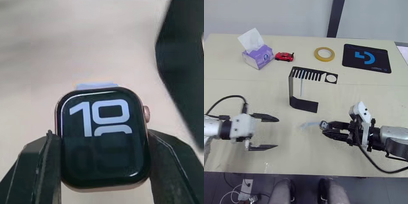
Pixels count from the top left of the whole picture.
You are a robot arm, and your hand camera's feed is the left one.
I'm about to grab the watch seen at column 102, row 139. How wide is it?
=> About 3.2 cm across.
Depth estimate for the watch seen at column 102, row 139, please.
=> Roughly 9.3 cm.
